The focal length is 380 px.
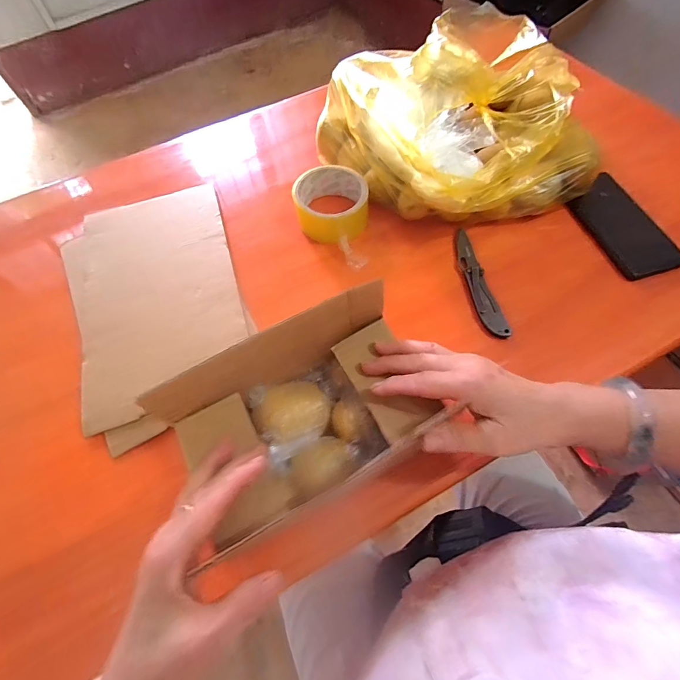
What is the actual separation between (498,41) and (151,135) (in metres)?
1.576

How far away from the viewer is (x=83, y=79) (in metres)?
1.765

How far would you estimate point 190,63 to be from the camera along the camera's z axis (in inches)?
78.14

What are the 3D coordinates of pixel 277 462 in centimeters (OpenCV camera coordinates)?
(-5.2, 10.1, 32.2)

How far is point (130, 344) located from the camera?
16.72 inches

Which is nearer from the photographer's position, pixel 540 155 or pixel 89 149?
pixel 540 155

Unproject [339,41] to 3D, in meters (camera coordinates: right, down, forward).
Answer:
(-0.002, -1.715, 2.065)

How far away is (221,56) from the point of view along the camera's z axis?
2.091 metres

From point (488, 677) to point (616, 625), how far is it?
0.074 meters

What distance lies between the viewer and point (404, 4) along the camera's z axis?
178.1cm

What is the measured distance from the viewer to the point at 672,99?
40.69 inches

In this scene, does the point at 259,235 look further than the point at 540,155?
Yes

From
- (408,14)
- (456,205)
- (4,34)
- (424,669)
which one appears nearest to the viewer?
(424,669)

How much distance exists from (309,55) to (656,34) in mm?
1779

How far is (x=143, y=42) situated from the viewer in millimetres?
1855

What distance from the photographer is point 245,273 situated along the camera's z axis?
0.471m

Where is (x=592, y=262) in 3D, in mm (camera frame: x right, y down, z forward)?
(310, -97, 455)

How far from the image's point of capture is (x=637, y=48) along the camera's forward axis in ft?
3.545

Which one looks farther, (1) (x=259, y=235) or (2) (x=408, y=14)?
(2) (x=408, y=14)

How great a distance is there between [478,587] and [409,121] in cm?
43.4

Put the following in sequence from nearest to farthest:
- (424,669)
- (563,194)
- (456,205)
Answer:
(424,669), (456,205), (563,194)

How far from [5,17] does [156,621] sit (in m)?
2.309

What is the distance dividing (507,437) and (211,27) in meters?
2.588
